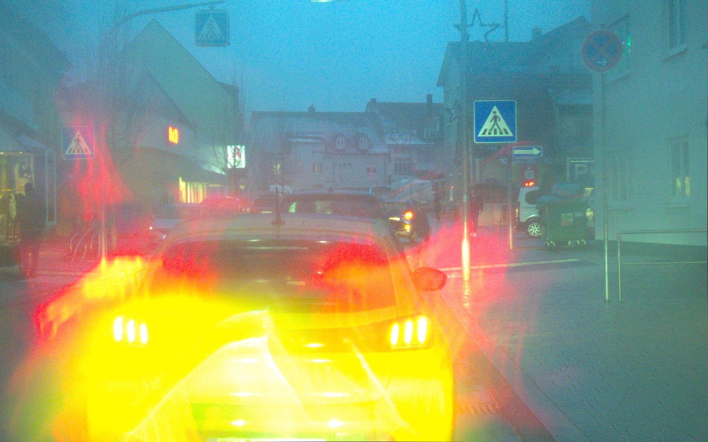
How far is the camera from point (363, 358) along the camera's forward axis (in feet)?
17.4

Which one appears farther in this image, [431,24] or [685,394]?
[431,24]

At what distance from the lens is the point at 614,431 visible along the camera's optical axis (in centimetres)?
811

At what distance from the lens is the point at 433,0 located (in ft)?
72.3

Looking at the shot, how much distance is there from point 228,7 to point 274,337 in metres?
23.8

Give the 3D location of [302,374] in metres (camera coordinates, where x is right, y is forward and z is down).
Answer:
(-0.21, 5.33, 0.66)

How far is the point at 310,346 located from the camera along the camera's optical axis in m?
5.34

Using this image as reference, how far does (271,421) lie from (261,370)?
22 cm

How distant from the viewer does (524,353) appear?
12.0 meters

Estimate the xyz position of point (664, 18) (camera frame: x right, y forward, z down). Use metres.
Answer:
(6.04, 24.37, -3.80)

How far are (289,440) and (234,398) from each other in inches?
11.6

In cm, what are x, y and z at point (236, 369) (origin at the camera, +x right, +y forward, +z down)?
(-48, 533, 64)

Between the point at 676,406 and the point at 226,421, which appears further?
the point at 676,406

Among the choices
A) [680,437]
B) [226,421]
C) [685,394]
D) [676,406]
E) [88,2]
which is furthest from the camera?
[88,2]

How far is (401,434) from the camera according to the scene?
5321mm

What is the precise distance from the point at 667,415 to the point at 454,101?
14184 millimetres

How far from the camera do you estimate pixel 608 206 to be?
29033 mm

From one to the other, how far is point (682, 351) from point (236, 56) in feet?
60.7

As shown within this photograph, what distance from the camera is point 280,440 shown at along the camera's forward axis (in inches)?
209

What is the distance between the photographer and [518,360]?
37.9ft

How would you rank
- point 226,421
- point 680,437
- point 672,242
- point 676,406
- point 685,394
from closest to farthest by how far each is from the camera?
point 226,421, point 680,437, point 676,406, point 685,394, point 672,242

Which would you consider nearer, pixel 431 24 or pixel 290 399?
pixel 290 399

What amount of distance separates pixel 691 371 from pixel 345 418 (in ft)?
18.9
